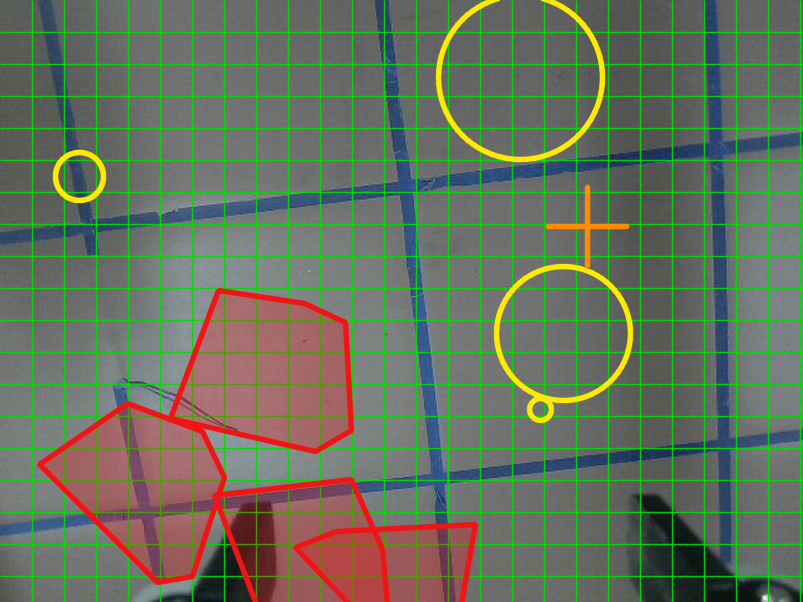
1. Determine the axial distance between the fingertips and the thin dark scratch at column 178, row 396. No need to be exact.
0.30 meters
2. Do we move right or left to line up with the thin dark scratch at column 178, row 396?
left
